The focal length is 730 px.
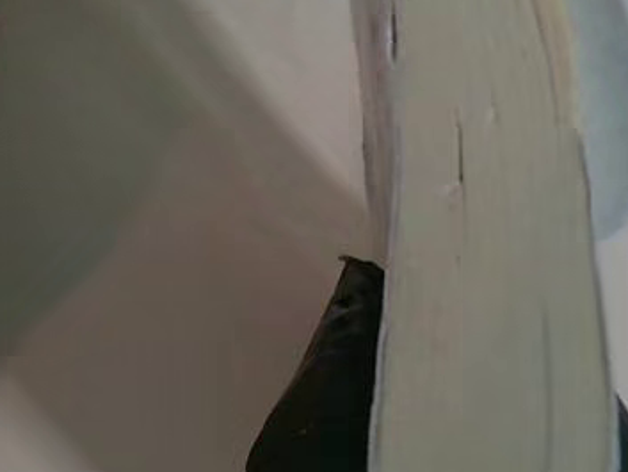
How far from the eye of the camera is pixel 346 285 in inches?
3.72

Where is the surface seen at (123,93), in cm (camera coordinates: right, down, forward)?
(-5.5, -4.1, 21.4)

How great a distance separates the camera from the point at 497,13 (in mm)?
78

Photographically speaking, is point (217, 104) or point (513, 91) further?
point (217, 104)

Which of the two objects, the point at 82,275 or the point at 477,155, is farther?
the point at 82,275

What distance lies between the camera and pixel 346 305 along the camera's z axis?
3.44 inches

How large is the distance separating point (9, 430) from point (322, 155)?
0.393ft

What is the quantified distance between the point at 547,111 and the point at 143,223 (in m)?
0.161

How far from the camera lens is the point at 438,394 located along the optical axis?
0.062 m

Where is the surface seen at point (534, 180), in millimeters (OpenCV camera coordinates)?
(21, -5, 69)

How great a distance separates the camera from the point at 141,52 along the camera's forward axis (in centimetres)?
21.7

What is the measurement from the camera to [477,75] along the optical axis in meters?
0.073

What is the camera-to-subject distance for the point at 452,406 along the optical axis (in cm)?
6.1

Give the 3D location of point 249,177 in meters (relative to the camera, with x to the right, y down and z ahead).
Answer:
(-0.019, -0.018, 0.227)

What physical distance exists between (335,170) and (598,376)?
17.6cm

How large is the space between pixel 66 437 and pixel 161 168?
3.17 inches

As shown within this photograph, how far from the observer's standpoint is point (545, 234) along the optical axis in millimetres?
66

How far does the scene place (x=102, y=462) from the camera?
0.215 metres

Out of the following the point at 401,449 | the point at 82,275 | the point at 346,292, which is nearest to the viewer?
the point at 401,449

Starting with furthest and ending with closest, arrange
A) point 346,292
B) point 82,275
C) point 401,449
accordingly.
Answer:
point 82,275 → point 346,292 → point 401,449
